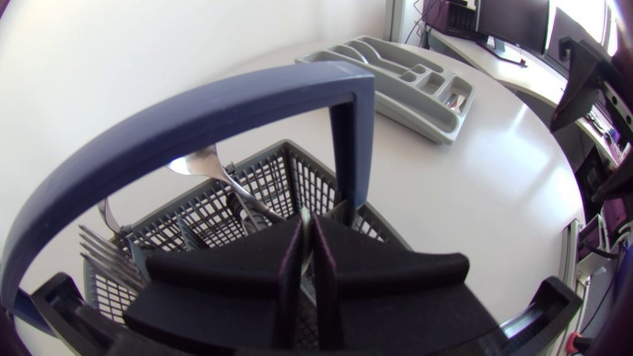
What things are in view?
A dark cutlery basket with a blue handle, some metal cutlery, a grey cutlery tray, a white table, and monitors on a desk behind.
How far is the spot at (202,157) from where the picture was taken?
5.7 inches.
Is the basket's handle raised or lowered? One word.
Raised
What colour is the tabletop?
White
